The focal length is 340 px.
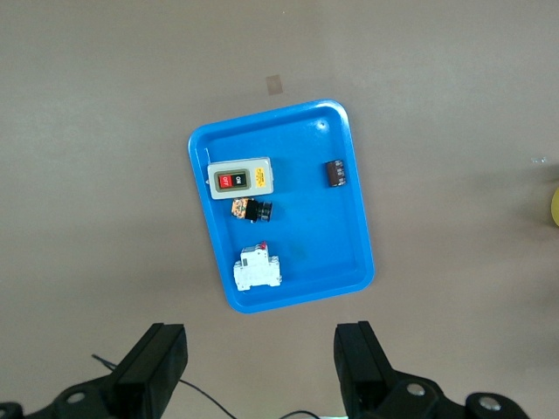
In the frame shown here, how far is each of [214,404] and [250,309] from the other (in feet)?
0.776

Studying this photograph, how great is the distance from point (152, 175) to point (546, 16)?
70.0cm

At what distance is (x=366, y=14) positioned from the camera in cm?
54.1

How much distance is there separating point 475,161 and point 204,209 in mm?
475

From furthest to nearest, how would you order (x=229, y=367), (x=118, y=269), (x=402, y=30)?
(x=229, y=367), (x=118, y=269), (x=402, y=30)

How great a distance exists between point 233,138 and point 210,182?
0.305ft

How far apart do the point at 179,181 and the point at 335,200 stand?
0.900 feet

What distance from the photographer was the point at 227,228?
0.599 m

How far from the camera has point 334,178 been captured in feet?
1.843

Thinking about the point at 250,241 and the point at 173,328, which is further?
the point at 250,241

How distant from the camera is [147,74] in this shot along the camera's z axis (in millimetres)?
554

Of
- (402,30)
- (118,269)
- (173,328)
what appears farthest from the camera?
(118,269)

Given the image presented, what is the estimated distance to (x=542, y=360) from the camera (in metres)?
0.661

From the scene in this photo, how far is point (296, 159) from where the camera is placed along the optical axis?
58.1cm

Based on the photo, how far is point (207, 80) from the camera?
0.557 metres

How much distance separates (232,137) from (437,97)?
1.152 feet

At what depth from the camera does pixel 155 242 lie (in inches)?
23.86

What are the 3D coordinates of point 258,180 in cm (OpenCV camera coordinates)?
(-3.8, -5.2, 53.6)

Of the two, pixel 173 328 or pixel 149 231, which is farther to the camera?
pixel 149 231

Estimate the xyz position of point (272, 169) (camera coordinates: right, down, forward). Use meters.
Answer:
(-0.017, -0.075, 0.584)

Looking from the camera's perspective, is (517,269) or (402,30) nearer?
(402,30)

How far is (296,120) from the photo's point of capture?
0.566m

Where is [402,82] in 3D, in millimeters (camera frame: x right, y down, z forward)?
(200, -218, 562)
